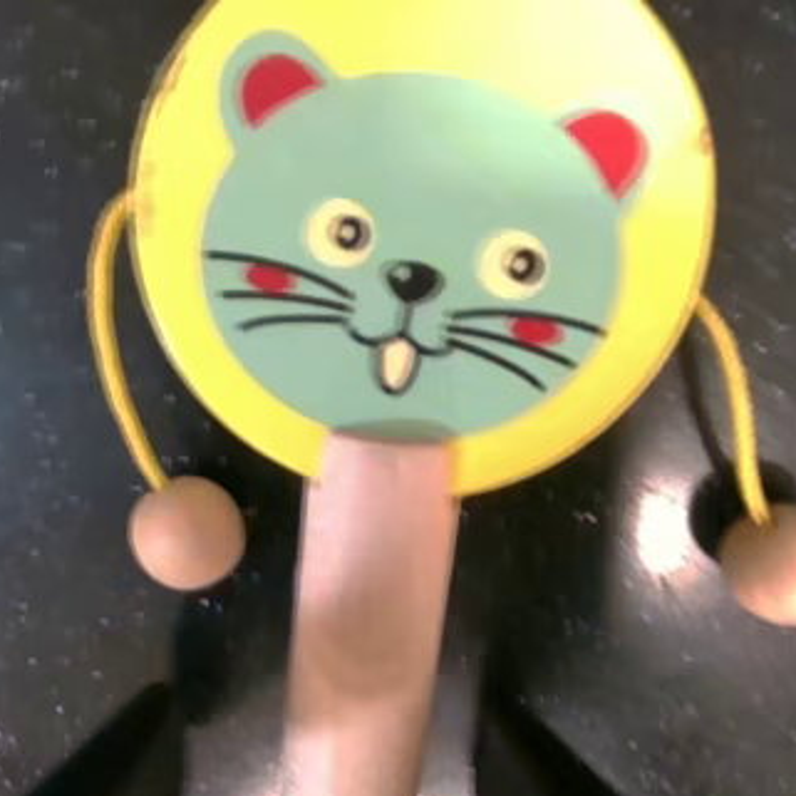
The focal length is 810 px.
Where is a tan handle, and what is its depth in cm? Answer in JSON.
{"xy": [378, 499], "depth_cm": 6.7}
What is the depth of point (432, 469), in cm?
6.7
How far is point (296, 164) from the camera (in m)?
0.060
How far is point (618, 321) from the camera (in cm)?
6.3
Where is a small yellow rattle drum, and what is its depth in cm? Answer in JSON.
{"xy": [417, 207], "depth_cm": 6.1}
